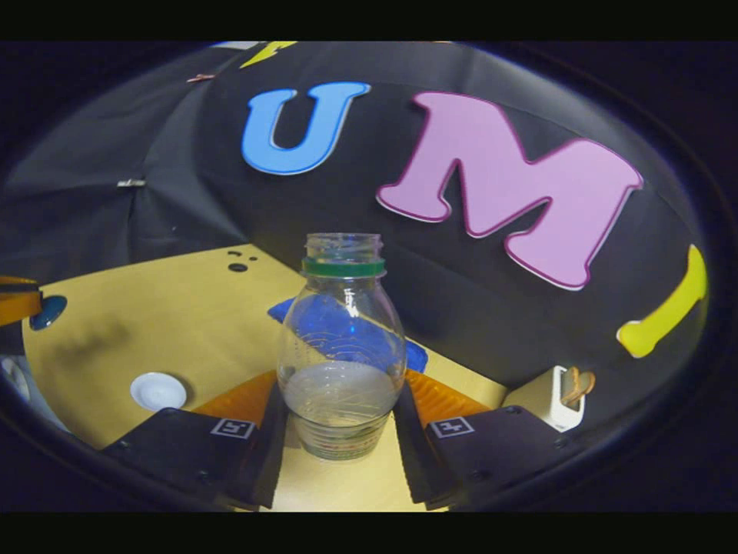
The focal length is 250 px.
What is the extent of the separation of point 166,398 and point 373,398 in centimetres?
29.3

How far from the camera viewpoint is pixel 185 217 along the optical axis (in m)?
0.66

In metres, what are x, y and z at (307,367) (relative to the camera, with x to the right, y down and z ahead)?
(-0.024, 0.041, 0.094)

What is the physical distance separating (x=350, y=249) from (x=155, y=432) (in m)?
0.11

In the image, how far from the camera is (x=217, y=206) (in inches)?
25.13

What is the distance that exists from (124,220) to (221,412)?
112.4 cm

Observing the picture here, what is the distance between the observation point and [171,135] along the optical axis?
1.489ft

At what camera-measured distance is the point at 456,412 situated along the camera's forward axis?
0.09 metres

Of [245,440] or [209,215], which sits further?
[209,215]

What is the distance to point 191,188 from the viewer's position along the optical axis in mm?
590

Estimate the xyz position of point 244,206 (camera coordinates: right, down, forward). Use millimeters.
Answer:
(-339, -234, 626)

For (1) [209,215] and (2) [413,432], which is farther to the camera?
(1) [209,215]

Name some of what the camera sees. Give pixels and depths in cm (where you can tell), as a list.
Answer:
- water bottle (341,346)
- white teacup (158,392): 20.2 cm
- lid (48,312)
- small white box (553,400)

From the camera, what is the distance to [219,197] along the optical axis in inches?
24.34

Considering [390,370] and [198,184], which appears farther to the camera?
[198,184]

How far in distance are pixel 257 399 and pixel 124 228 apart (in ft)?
3.65

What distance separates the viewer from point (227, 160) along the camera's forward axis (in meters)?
0.55

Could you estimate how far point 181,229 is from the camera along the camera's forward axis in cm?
68.3
